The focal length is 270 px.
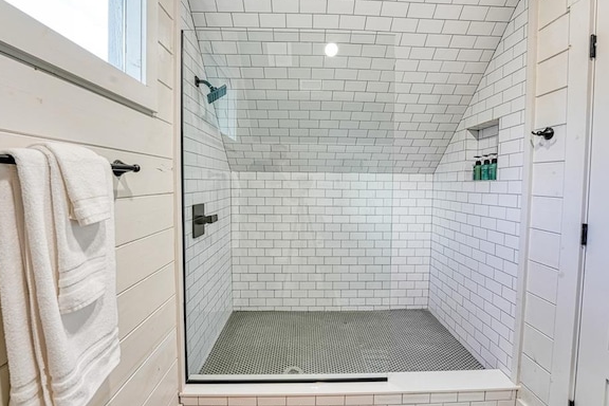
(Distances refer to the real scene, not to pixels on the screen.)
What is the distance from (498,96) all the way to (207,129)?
6.52 feet

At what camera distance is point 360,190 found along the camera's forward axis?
251 cm

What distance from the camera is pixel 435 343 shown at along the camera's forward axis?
2.06 meters

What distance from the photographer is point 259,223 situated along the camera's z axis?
2530mm

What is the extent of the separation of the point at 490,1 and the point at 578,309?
1717 mm

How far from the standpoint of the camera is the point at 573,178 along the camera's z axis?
1195 millimetres

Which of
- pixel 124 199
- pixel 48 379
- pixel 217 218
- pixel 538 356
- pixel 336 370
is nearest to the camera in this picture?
pixel 48 379

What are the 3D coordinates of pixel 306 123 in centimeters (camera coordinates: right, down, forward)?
(2, -66, 218)

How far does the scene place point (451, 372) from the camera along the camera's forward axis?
1.67 metres

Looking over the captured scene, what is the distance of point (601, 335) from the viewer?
1.11 meters

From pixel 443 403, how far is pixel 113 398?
64.3 inches

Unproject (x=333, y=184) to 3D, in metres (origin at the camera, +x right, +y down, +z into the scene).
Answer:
(0.28, -0.18, 2.52)

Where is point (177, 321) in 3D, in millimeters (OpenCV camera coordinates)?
(-687, 642, 1500)

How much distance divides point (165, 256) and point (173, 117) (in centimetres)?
71

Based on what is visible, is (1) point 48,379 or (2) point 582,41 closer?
(1) point 48,379

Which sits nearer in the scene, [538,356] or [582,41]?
[582,41]

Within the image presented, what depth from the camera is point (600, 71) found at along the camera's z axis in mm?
1084

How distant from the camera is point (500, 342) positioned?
5.44 ft

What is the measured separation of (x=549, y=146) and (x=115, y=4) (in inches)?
82.1

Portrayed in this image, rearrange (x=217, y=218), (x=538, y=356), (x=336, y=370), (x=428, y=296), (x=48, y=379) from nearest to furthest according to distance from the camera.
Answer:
1. (x=48, y=379)
2. (x=538, y=356)
3. (x=336, y=370)
4. (x=217, y=218)
5. (x=428, y=296)

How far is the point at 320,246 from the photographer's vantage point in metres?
2.54

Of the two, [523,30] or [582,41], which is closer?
[582,41]

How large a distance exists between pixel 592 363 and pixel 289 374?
4.85 feet
